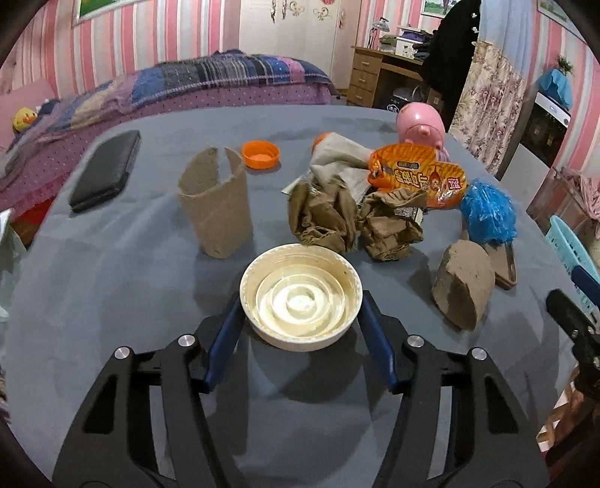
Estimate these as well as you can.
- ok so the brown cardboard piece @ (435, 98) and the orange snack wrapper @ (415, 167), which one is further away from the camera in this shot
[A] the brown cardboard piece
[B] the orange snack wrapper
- A
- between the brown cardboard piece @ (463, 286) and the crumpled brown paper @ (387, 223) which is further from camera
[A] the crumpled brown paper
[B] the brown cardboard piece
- A
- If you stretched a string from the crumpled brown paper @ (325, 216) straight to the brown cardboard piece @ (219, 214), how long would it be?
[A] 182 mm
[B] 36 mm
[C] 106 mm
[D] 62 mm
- D
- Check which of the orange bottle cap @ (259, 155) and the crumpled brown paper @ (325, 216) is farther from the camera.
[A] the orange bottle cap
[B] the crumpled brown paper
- A
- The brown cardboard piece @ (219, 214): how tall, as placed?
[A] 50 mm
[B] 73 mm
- A
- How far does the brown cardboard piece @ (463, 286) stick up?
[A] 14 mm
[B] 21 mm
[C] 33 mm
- C
